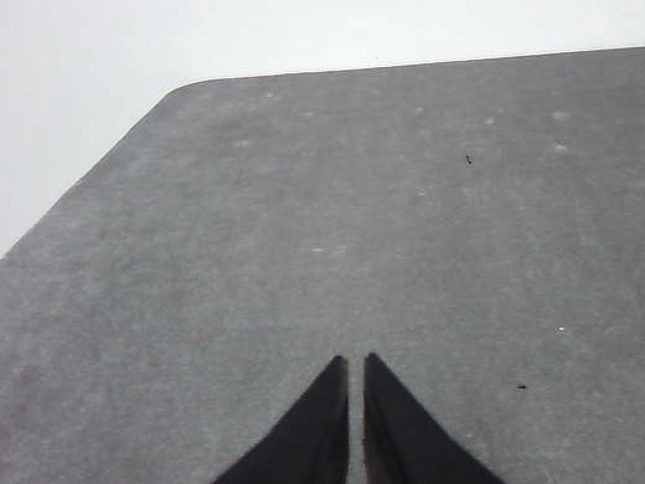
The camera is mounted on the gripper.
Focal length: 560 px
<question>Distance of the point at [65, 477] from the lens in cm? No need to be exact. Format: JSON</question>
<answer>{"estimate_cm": 26}</answer>
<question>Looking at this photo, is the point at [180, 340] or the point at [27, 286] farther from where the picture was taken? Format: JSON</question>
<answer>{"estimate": "point at [27, 286]"}</answer>
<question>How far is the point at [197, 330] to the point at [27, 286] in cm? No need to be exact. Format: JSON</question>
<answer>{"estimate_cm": 14}</answer>
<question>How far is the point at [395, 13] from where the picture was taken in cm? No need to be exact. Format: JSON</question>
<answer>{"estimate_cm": 67}</answer>
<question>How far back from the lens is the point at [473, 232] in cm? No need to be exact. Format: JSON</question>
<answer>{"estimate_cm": 37}</answer>
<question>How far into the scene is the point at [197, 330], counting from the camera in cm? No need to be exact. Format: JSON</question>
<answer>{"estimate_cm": 33}</answer>
